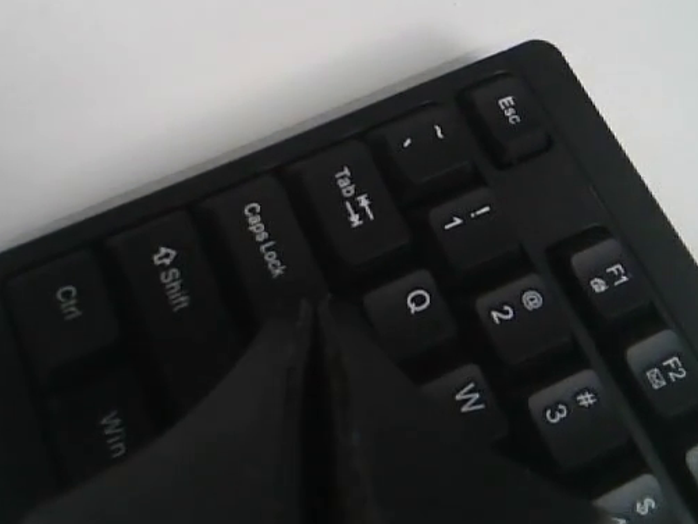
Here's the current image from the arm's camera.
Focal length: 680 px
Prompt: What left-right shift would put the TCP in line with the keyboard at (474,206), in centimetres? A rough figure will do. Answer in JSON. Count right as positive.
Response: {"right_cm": 3}

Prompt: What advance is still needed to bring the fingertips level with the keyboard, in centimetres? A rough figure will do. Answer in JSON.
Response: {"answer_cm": 2}

